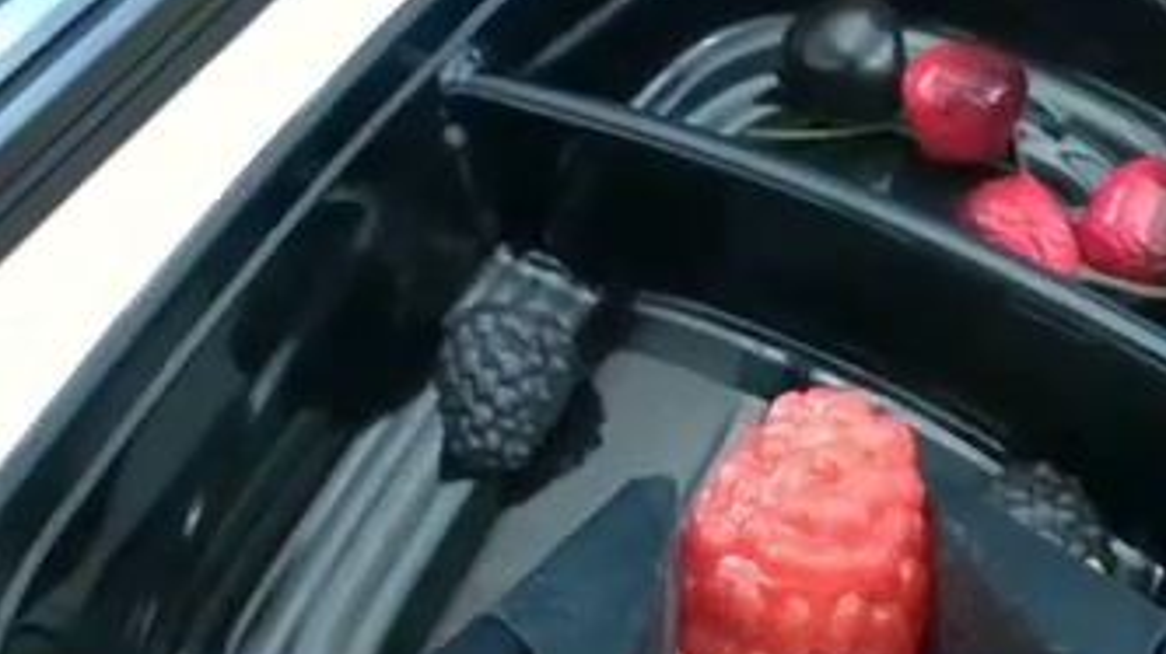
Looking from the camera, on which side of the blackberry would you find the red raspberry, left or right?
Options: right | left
right
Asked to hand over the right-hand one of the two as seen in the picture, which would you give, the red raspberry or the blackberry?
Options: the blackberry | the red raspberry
the red raspberry
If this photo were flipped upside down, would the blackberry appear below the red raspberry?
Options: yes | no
yes
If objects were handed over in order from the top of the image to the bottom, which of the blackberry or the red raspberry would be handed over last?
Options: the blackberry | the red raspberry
the red raspberry
